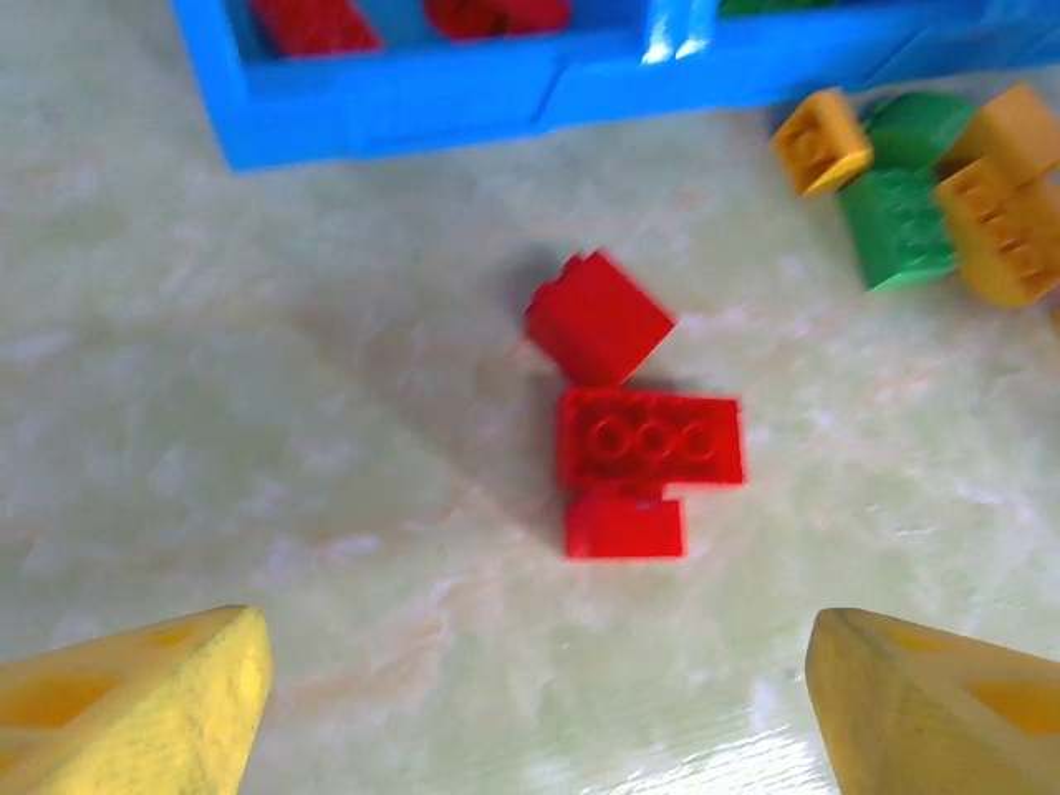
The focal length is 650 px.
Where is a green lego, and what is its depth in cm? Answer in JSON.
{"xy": [896, 222], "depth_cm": 26.8}
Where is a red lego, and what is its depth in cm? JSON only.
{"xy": [593, 322], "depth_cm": 22.2}
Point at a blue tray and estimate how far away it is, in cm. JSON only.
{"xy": [631, 58], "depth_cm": 22.3}
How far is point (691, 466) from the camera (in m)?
0.224
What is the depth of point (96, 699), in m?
0.067
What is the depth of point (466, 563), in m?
0.221
